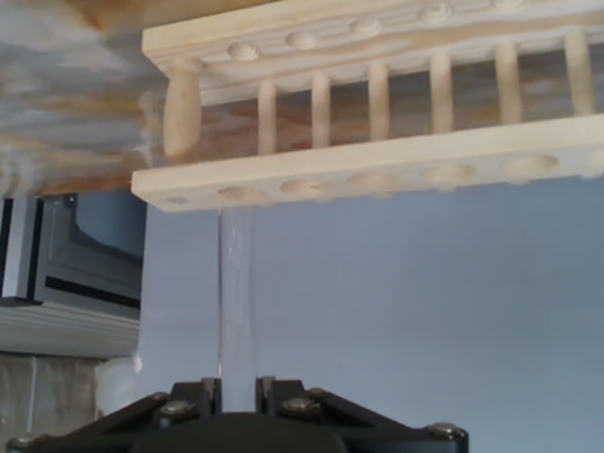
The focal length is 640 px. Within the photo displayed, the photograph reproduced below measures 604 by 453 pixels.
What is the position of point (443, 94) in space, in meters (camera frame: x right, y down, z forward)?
(0.064, -0.061, 0.298)

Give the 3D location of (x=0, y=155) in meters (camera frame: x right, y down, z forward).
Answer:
(-0.224, -0.053, 0.461)

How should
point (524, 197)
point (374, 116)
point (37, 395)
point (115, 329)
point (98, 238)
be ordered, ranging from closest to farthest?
point (374, 116) → point (524, 197) → point (98, 238) → point (115, 329) → point (37, 395)

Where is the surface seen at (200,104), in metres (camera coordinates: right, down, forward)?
(-0.048, -0.058, 0.300)

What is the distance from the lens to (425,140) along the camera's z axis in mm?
245

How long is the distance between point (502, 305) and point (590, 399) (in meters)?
0.105

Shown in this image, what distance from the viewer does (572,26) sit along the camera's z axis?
0.288 m

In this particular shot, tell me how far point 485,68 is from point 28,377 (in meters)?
1.622

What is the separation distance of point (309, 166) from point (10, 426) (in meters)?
1.607

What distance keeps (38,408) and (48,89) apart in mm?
1539

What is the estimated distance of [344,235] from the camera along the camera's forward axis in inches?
25.87

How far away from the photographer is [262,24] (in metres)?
0.286

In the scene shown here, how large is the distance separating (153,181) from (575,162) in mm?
168

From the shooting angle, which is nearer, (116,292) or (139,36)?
(139,36)

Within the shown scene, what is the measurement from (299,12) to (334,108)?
114 millimetres

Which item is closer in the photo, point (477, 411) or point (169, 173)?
point (169, 173)

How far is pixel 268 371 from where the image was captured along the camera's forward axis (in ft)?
2.110

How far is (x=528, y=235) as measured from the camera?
24.39 inches

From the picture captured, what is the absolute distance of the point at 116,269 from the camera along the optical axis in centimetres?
81.3

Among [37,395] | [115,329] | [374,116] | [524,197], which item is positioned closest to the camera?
[374,116]

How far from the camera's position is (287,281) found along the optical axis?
658 millimetres

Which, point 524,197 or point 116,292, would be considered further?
point 116,292

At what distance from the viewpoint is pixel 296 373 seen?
0.636 meters
